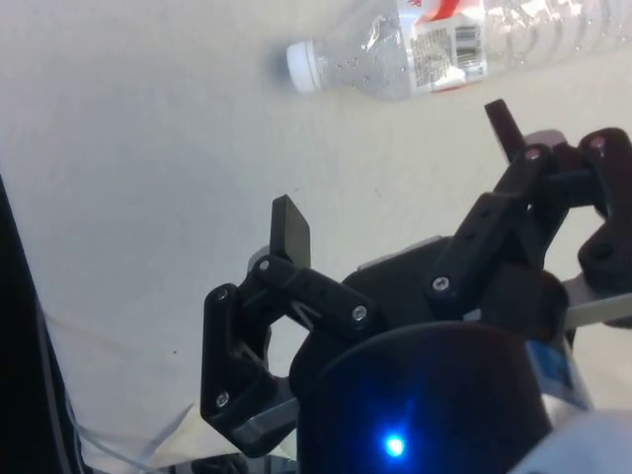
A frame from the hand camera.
Which way across the photo must the white cap at (301,56) be dragged so that it reaches the bottle? Choose right or left.
A. left
B. right

B. right

Is the white cap at (301,56) narrow enough to fit between gripper fingers opened all the way to 4 cm?
A. Yes
B. No

A. Yes

